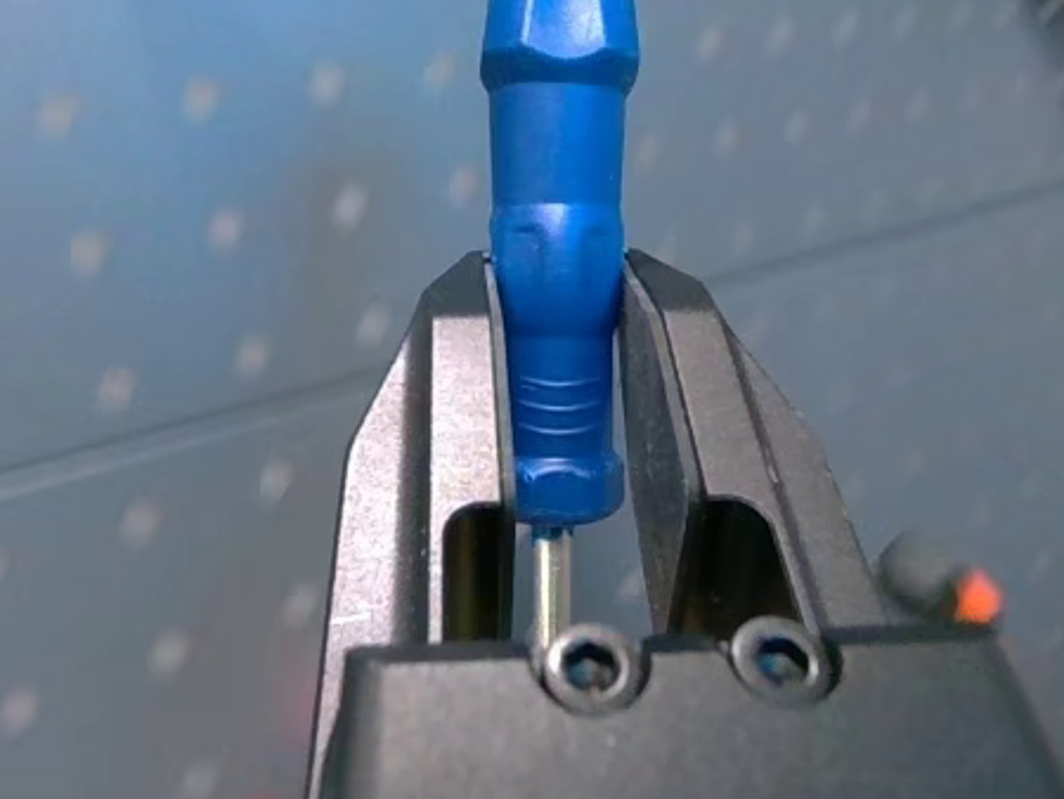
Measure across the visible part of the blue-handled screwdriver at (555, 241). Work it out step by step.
True size: about 2.5 cm
Edge pixels: (492, 241), (623, 241)
Apparent size = 623 - 492 = 131 px
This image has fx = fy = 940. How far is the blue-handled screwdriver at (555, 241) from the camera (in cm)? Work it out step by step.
Distance = focal length * true size / apparent size = 940 * 2.5 / 131 = 17.9 cm
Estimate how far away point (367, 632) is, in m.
0.104
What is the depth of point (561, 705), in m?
0.088
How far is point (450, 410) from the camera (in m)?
0.135
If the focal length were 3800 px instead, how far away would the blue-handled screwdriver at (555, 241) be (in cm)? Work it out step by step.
Distance = focal length * true size / apparent size = 3800 * 2.5 / 131 = 72.5 cm
